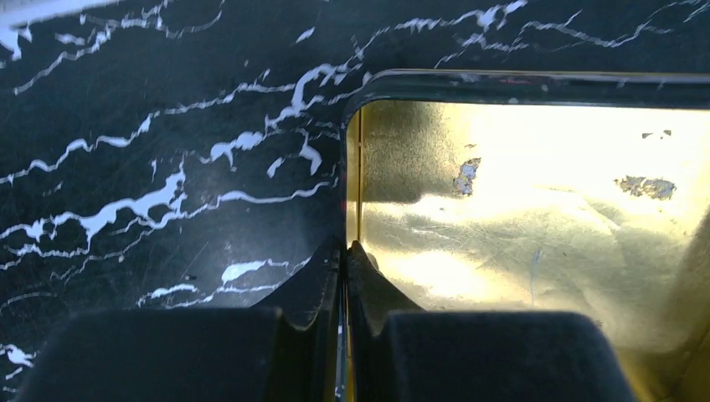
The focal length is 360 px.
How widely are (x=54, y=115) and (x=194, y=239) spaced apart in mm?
92

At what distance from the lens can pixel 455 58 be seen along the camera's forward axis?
0.628ft

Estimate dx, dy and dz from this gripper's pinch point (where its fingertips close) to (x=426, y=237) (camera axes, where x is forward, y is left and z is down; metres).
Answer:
(0.047, -0.045, 0.000)

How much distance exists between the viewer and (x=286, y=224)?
0.206 m

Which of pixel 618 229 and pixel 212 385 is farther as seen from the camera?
pixel 618 229

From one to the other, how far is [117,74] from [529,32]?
213 millimetres

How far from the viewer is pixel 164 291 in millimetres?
209

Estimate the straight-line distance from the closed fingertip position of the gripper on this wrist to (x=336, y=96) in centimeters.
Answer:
8.5

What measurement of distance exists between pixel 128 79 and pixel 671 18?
291 mm

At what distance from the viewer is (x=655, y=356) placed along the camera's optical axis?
0.226 meters

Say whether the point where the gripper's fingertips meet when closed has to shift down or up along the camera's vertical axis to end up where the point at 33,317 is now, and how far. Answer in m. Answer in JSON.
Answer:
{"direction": "down", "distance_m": 0.047}

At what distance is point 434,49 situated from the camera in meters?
0.189

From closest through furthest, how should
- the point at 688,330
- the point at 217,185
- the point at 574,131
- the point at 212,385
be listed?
1. the point at 212,385
2. the point at 574,131
3. the point at 217,185
4. the point at 688,330

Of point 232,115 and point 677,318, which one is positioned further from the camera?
point 677,318

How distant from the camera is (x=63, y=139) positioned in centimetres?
18.2

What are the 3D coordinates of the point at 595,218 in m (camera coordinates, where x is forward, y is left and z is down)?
(0.190, -0.131, 0.007)

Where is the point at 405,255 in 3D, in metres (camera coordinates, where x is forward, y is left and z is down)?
(0.200, -0.031, 0.028)

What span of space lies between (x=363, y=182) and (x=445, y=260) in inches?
2.53

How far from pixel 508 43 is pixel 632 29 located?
0.072 meters

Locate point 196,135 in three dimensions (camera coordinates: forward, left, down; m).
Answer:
(0.188, 0.079, -0.036)

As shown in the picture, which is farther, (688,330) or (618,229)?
(688,330)

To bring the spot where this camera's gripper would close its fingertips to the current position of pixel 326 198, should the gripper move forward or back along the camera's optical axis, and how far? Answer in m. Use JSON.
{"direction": "forward", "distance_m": 0.055}

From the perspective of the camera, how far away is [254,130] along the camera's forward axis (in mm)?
190

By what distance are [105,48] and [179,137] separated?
5.3 centimetres

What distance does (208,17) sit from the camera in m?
0.174

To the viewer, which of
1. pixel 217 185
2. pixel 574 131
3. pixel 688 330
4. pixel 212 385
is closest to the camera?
pixel 212 385

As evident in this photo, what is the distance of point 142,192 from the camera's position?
7.59 inches
